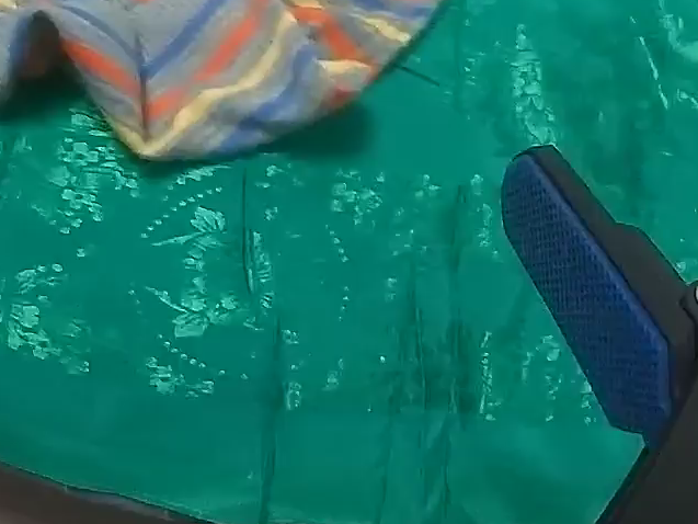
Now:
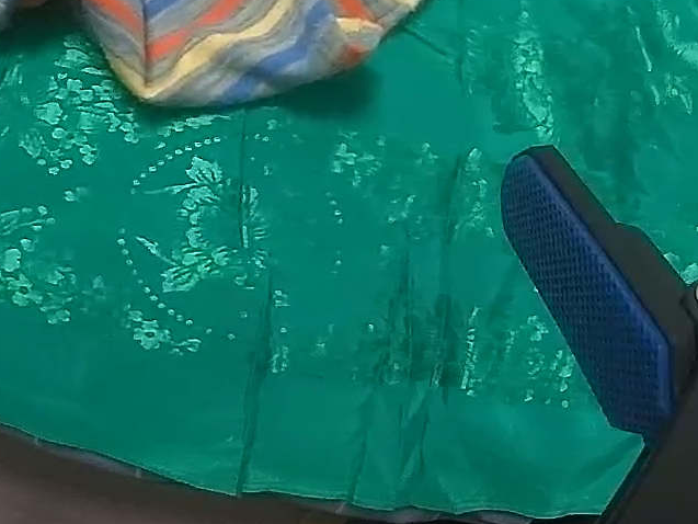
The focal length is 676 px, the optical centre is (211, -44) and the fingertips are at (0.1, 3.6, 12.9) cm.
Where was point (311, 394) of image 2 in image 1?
[327, 427]
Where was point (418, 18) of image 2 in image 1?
[412, 53]
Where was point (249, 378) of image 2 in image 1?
[264, 416]
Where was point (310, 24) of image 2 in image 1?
[297, 71]
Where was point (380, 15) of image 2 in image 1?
[372, 55]
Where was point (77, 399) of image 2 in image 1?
[97, 443]
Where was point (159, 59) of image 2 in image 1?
[157, 118]
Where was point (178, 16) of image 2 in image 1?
[173, 75]
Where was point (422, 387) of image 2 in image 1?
[439, 414]
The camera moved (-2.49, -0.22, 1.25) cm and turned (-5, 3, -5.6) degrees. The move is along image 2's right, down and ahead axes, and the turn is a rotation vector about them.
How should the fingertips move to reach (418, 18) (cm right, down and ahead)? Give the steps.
Match in image 1: (412, 53)
Lens distortion: small
Without the rotation = (412, 53) rotated by (5, -3, 5.6) degrees = (365, 9)
Shift in x = 365 - 418 = -53 px
Pixels from centre = 365 - 211 = 154 px
Depth = (focal length · move right - pixels from centre · move ahead) / shift = (676 · (-2.49) - 154 · 1.25) / (-53) = (-1683.24 - 192.5) / (-53) = -1875.74 / (-53) = 35.4 cm
Right of the camera ≈ 11.1 cm
Down from the camera ≈ 3.3 cm
Offset = (right, down, depth) - fingertips = (11.1, 3.3, 35.4) - (0.1, 3.6, 12.9) = (11.0, -0.3, 22.5) cm
Between the fingers? no
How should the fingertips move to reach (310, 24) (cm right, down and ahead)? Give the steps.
Match in image 1: (297, 71)
Lens distortion: small
Without the rotation = (297, 71) rotated by (5, -3, 5.6) degrees = (252, 17)
Shift in x = 252 - 310 = -58 px
Pixels from centre = 252 - 211 = 41 px
Depth = (focal length · move right - pixels from centre · move ahead) / shift = (676 · (-2.49) - 41 · 1.25) / (-58) = (-1683.24 - 51.25) / (-58) = -1734.49 / (-58) = 29.9 cm
Right of the camera = (x - centre x) · depth / focal length = (310 - 211) · 29.9 / 676 = 4.4 cm
Down from the camera = (y - centre y) · depth / focal length = (24 - (-44)) · 29.9 / 676 = 3.0 cm
Offset = (right, down, depth) - fingertips = (4.4, 3.0, 29.9) - (0.1, 3.6, 12.9) = (4.3, -0.6, 17.0) cm
Between the fingers? no
